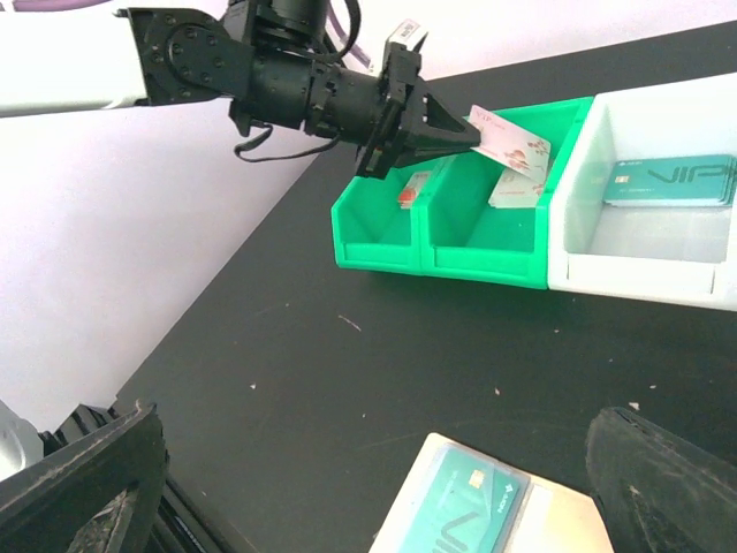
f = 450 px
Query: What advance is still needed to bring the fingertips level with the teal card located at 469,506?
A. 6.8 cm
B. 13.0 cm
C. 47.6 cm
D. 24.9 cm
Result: B
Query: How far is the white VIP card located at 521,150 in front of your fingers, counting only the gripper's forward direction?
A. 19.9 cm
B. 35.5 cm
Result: B
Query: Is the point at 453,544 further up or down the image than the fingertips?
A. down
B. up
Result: A
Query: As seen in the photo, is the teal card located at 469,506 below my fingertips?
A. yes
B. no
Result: A
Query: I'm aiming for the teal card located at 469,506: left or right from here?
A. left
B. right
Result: B
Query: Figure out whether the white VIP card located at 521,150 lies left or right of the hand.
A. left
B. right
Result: B
